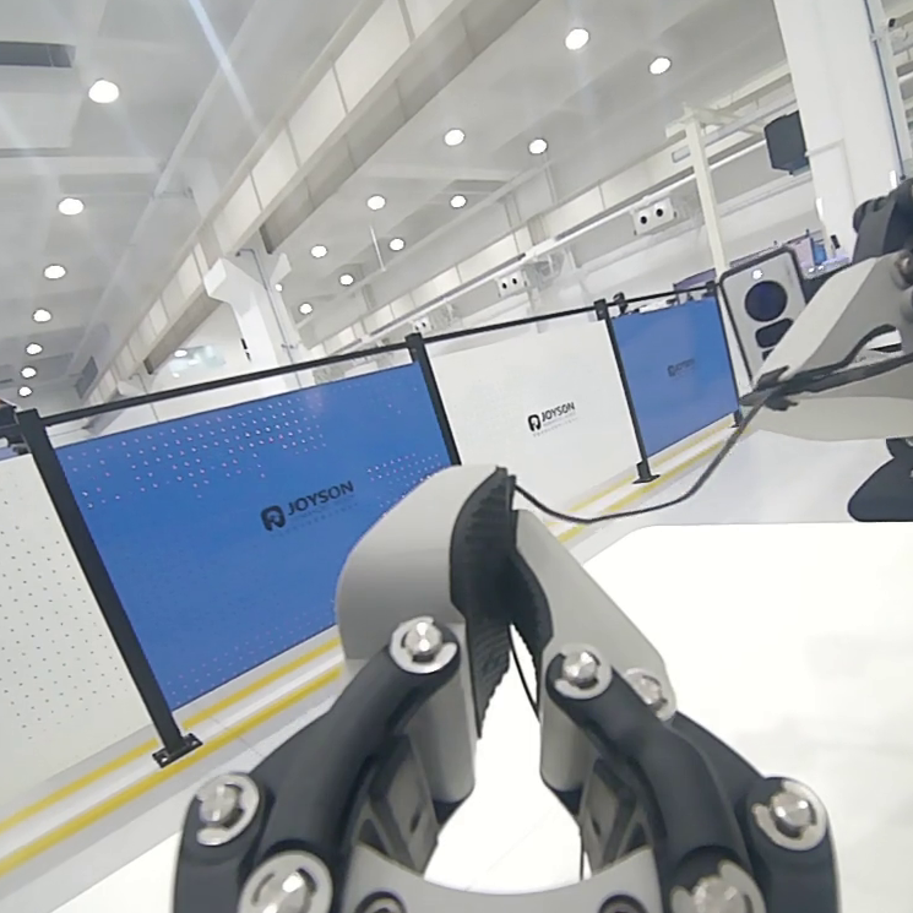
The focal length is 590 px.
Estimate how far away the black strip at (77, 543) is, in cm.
179.4
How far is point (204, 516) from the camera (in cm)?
198.1
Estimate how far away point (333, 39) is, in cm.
450.3
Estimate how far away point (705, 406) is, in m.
4.091
